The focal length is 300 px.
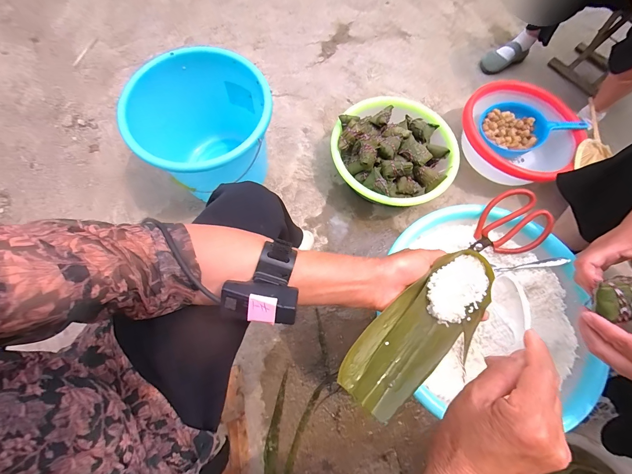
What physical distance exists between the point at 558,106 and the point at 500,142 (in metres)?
0.184

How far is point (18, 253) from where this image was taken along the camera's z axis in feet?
0.609

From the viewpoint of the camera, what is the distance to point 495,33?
4.156 ft

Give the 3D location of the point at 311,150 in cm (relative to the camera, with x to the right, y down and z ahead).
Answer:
(-1.6, -29.2, 100.3)

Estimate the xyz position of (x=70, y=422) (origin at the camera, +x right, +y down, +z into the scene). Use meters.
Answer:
(-0.174, 0.131, 0.210)

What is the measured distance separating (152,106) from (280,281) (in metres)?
0.872

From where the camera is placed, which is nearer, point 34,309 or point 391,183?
point 34,309

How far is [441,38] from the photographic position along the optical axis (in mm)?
1196

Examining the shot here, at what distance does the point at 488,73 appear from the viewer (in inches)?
46.37

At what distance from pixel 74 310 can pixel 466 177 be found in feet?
3.646

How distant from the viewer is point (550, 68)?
1.206 meters

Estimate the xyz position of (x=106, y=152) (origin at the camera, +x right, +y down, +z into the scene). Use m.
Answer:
(-0.673, -0.270, 0.951)

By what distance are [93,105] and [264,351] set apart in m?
1.072

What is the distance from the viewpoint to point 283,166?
0.963m

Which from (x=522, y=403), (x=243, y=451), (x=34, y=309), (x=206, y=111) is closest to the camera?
(x=34, y=309)

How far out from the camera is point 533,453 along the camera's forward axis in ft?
0.651

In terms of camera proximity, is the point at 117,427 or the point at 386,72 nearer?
the point at 117,427

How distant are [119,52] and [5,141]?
514 mm

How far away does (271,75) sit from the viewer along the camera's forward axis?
1.122 metres

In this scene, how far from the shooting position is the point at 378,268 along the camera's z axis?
31.9 centimetres

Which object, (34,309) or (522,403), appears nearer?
(34,309)

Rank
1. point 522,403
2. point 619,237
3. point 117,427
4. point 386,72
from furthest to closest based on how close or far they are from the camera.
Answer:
point 386,72, point 619,237, point 117,427, point 522,403

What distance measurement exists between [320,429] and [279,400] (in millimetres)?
119
